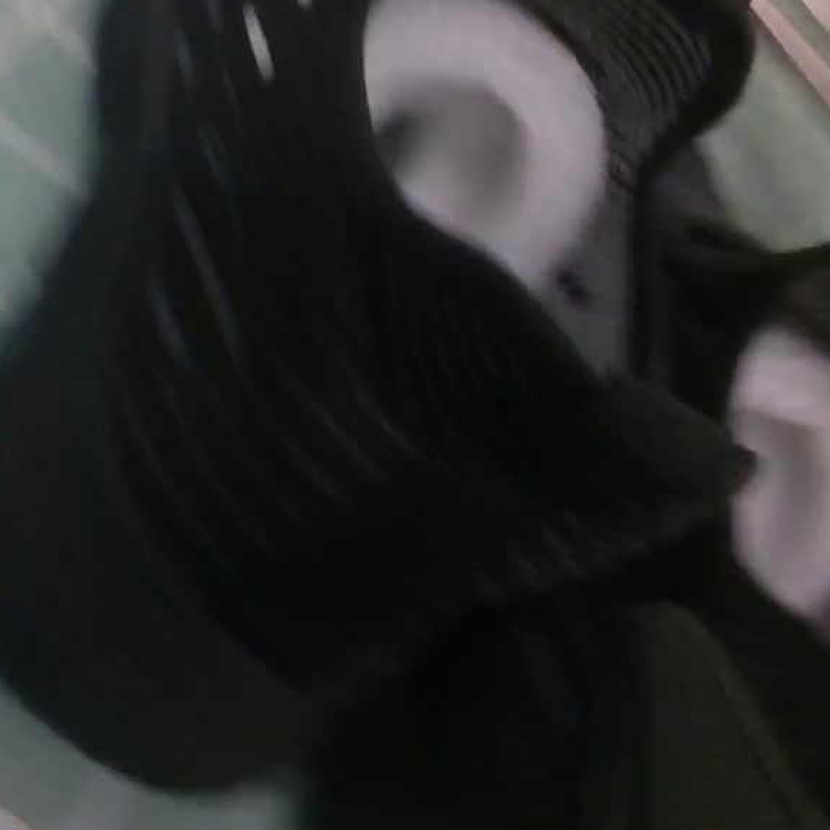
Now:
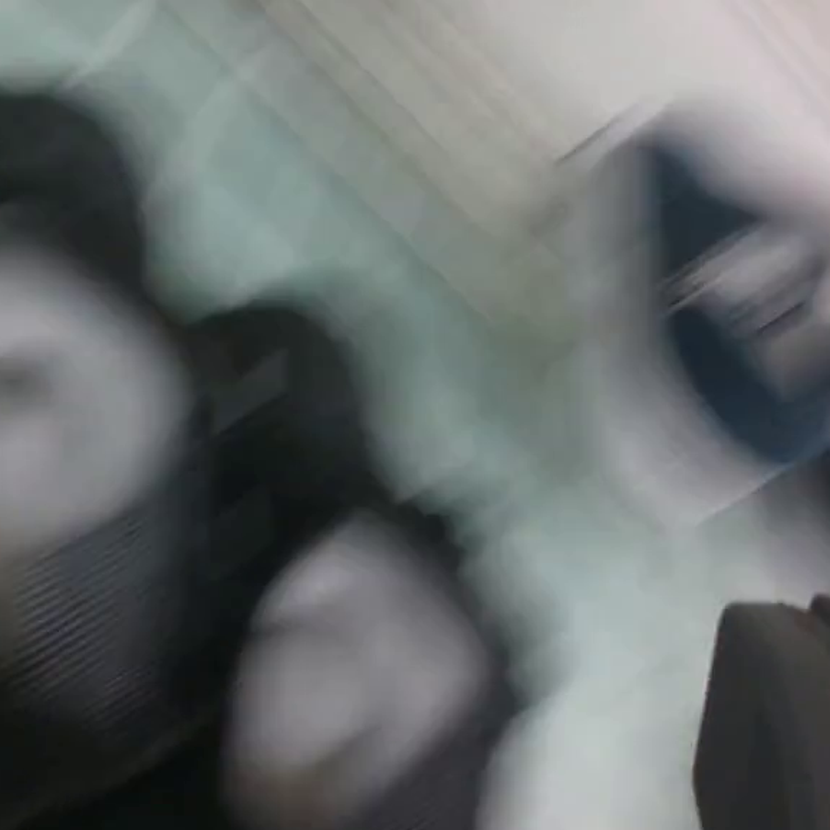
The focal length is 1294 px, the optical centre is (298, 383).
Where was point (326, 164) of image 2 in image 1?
hidden
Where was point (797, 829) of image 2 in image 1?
on the gripper
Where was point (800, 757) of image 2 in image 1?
on the gripper
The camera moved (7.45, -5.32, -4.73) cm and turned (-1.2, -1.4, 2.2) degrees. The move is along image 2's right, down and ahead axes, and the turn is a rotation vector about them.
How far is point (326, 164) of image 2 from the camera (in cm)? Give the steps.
Same point in image 1: hidden, so can't triangulate
Depth by eye ≈ 56.1 cm
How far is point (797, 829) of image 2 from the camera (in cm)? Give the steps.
Same point in image 1: it moves with the camera, so can't triangulate
Depth by eye ≈ 8.6 cm
